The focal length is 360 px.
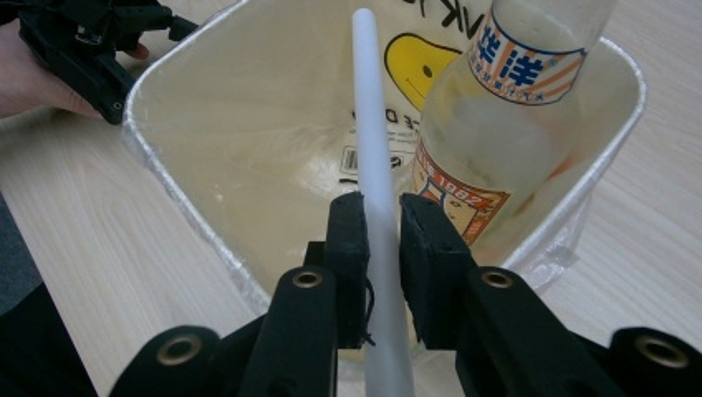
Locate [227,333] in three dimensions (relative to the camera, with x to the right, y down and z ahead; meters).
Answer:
(-0.084, 0.092, 0.245)

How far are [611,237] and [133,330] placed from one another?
0.34m

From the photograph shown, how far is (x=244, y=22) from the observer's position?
0.17 meters

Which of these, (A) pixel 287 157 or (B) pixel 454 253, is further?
(A) pixel 287 157

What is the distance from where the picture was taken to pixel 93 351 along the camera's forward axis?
248mm

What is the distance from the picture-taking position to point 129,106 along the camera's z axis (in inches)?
5.62

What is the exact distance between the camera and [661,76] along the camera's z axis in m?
0.30

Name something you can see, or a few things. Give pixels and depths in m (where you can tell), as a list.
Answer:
- clear bottle (504, 106)
- tube (371, 141): 0.121 m

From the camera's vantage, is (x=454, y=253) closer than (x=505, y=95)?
Yes

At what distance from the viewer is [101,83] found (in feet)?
0.85

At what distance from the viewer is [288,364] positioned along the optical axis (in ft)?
0.17

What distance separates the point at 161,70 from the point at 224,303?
0.16 meters

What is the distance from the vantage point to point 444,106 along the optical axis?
13.9 cm

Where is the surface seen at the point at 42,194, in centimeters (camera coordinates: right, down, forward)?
(-26.3, -0.3, 30.5)

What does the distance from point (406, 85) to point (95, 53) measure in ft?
0.76

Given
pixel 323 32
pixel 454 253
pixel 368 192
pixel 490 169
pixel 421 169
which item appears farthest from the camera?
pixel 323 32

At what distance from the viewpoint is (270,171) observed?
24.3 centimetres

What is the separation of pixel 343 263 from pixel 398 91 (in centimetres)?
20.8
